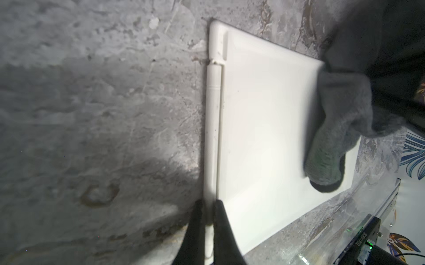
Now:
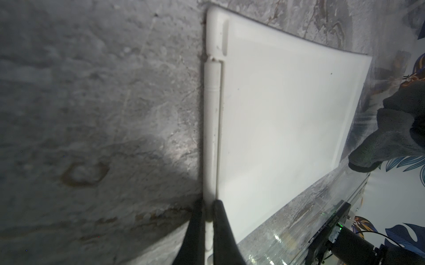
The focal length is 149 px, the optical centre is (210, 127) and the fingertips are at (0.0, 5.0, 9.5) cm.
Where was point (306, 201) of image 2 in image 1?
[323, 216]
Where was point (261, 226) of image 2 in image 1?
[272, 244]
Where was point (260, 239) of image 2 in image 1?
[273, 258]
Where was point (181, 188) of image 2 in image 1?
[184, 205]
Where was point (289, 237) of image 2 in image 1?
[308, 257]
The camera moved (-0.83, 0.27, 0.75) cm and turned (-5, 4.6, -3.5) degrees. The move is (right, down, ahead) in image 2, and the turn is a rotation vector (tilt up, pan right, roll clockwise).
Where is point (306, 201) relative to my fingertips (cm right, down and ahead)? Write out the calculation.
Match in image 1: (323, 216)
Lens distortion: small, but non-square pixels can throw off triangulation
Estimated depth ~ 20.9 cm
Right of the camera ~ 13.5 cm
Down from the camera ~ 9.8 cm
From the fingertips = (right, down, depth) - fingertips = (13.5, 9.8, 20.9) - (0.0, 5.0, 9.5) = (13.5, 4.8, 11.4) cm
Would the fingertips close on that exact spot? no
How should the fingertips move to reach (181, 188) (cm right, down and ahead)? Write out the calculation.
Match in image 1: (184, 205)
Lens distortion: small, but non-square pixels can throw off triangulation
Estimated depth ~ 7.9 cm
Right of the camera ~ -1.5 cm
Down from the camera ~ 3.0 cm
From the fingertips = (right, down, depth) - fingertips = (-1.5, 3.0, 7.9) - (0.0, 5.0, 9.5) = (-1.5, -2.0, -1.6) cm
Would the fingertips close on that exact spot? no
